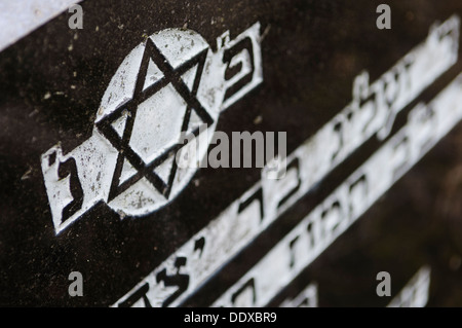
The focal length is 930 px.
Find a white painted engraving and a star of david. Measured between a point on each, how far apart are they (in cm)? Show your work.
White painted engraving: at (152, 123), depth ≈ 45.3 cm
Star of david: at (131, 118), depth ≈ 44.0 cm
Offset in the image plane ≈ 0.9 cm
Depth offset = 45.3 - 44.0 = 1.3 cm
Straight-line distance = sqrt(offset in the image plane^2 + depth offset^2) = sqrt(0.9^2 + 1.3^2) = 1.6 cm
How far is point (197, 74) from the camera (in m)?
0.463
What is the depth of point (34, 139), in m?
0.406
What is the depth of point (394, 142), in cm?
64.0
